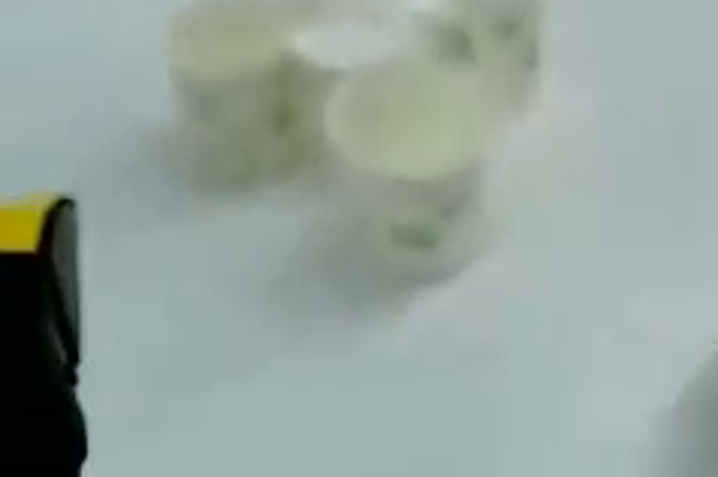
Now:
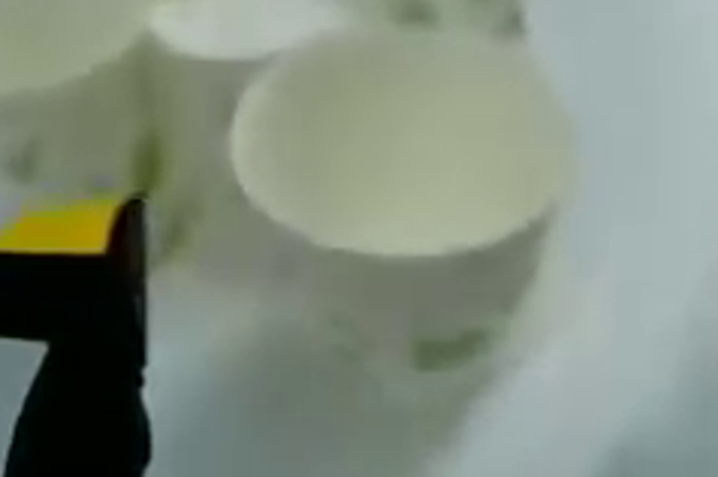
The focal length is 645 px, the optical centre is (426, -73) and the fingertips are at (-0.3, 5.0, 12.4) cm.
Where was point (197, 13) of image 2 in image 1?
[302, 33]
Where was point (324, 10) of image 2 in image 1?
[392, 42]
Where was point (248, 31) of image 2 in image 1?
[338, 48]
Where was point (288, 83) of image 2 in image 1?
[358, 90]
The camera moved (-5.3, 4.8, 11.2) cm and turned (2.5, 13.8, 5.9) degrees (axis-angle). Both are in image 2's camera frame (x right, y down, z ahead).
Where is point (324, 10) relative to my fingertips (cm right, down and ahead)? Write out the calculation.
Same point in image 1: (392, 42)
Lens distortion: small
Without the rotation = (392, 42) rotated by (-2.5, -13.8, -5.9) degrees = (245, 88)
Parallax in x = 245 − 324 = -79 px
Pixels from centre = 245 − 426 = -181 px
Depth = (focal length × move right − pixels from centre × move ahead) / parallax = (645 × (-5.3) − (-181) × 11.2) / (-79) = (-3418.5 − (-2027.2)) / (-79) = -1391.3 / (-79) = 17.6 cm
Right of the camera = (x − centre x) × depth / focal length = (324 − 426) × 17.6 / 645 = -2.8 cm
Down from the camera = (y − centre y) × depth / focal length = (10 − (-73)) × 17.6 / 645 = 2.3 cm
From the fingertips = (right, down, depth) − fingertips = (-2.8, 2.3, 17.6) − (-0.3, 5.0, 12.4) = (-2.5, -2.7, 5.2) cm
Between the fingers? no
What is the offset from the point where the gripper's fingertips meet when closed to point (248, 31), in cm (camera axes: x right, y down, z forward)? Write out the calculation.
Same point in image 1: (338, 48)
Lens distortion: small
Without the rotation = (338, 48) rotated by (-2.5, -13.8, -5.9) degrees = (185, 104)
Parallax in y = 104 − 31 = 73 px
Pixels from centre = 104 − (-73) = 177 px
Depth = (focal length × move down − pixels from centre × move ahead) / parallax = (645 × 4.8 − 177 × 11.2) / 73 = (3096 − 1982.4) / 73 = 1113.6 / 73 = 15.3 cm
Right of the camera ≈ -4.4 cm
Down from the camera ≈ 2.6 cm
From the fingertips = (right, down, depth) − fingertips = (-4.4, 2.6, 15.3) − (-0.3, 5.0, 12.4) = (-4.1, -2.4, 2.9) cm
Between the fingers? no
